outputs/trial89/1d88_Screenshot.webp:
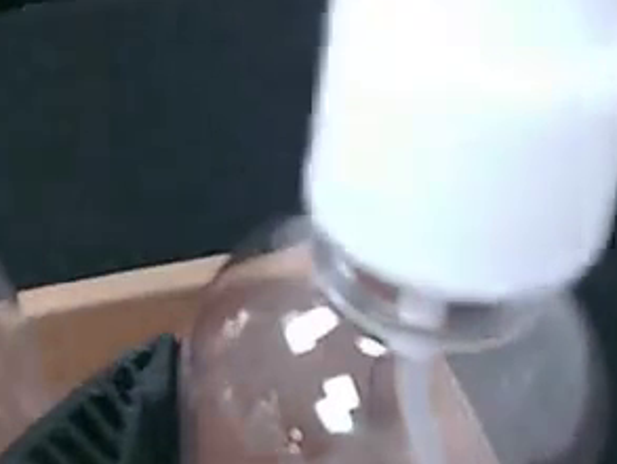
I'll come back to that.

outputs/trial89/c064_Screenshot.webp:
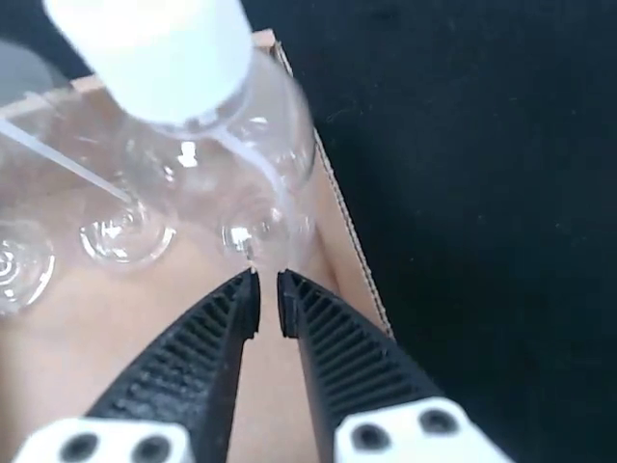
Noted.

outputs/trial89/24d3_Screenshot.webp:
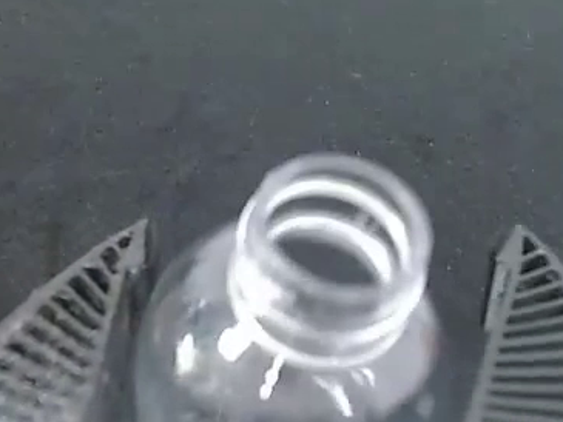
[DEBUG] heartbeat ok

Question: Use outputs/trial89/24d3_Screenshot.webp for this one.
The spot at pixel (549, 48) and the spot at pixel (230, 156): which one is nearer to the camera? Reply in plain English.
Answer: Closer: the spot at pixel (230, 156)

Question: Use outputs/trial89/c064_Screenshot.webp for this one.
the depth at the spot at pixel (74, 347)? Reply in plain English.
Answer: The spot at pixel (74, 347) sits about 16.7 centimetres away.

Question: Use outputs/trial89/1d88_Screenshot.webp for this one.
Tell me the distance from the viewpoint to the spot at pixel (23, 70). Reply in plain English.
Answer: It's about 25.6 centimetres away.

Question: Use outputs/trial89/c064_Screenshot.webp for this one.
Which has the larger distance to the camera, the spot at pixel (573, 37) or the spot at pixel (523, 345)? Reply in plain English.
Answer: The spot at pixel (573, 37) lies farther out.

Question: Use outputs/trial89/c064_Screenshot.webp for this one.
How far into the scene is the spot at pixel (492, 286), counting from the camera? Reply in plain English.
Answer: Approximately 16.4 centimetres.

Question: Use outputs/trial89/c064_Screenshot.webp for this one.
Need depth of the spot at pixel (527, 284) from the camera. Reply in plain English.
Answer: It's roughly 16.4 centimetres from the lens.

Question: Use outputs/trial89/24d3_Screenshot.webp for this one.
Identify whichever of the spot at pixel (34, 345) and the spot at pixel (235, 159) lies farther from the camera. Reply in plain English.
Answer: The spot at pixel (235, 159), it's more distant.

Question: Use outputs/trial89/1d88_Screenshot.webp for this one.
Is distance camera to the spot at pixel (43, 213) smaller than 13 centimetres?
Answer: no

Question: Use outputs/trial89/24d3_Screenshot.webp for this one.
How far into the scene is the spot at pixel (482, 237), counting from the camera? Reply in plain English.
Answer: It's roughly 21.6 centimetres from the lens.

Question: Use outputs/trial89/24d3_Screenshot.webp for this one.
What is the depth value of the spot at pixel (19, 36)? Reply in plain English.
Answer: I'd say 24.2 centimetres.

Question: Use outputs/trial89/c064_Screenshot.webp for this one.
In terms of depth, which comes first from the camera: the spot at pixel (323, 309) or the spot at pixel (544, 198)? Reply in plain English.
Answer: the spot at pixel (323, 309)

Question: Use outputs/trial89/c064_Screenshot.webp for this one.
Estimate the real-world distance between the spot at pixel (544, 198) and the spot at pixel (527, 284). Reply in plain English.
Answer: 3.5 centimetres

